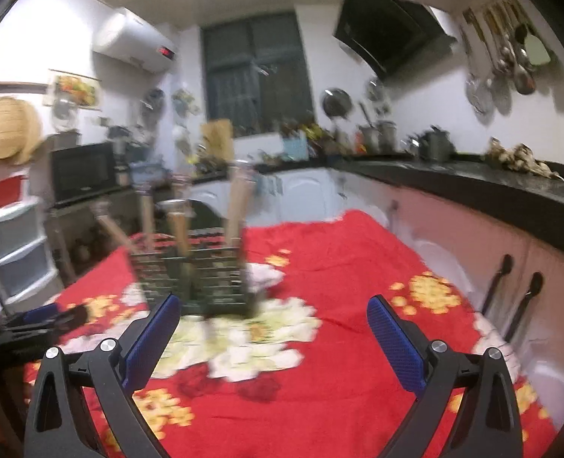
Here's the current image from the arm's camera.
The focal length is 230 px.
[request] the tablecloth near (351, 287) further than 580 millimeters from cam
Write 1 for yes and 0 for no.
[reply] 0
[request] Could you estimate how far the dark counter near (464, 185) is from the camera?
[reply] 235 millimeters
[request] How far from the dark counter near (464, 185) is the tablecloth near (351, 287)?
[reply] 222 millimeters
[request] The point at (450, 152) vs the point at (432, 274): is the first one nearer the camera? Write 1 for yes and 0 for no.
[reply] 0
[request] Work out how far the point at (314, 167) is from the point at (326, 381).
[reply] 1619 millimeters
